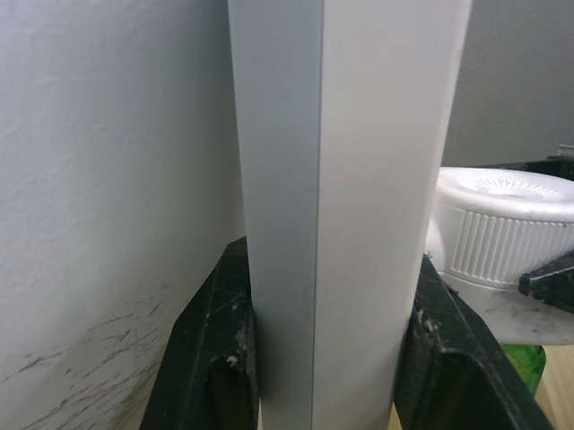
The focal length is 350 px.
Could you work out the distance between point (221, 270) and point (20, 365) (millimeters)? 45 mm.
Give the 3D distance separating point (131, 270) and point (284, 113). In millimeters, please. 56 mm.
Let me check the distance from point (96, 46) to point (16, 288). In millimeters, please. 48 mm.
